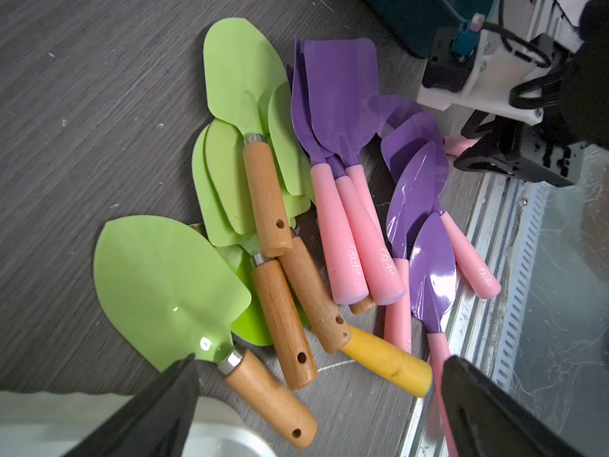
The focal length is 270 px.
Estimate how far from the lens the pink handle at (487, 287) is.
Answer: Its depth is about 0.279 m.
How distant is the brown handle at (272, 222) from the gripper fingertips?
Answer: The gap is 0.098 m.
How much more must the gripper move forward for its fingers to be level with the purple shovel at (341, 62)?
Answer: Roughly 0.198 m.
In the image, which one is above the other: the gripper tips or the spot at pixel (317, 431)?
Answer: In the image, the gripper tips are above the spot at pixel (317, 431).
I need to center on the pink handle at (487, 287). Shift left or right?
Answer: That's right.
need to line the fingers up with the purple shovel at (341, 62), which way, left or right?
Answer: Right, judging by the image.
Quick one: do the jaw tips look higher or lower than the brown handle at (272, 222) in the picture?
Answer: The jaw tips are lower in the picture.
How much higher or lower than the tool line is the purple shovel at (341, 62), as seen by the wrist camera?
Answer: Go 0.101 m up.
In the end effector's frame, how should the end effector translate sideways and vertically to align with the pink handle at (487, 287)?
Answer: It's 0.180 m right and 0.093 m down.
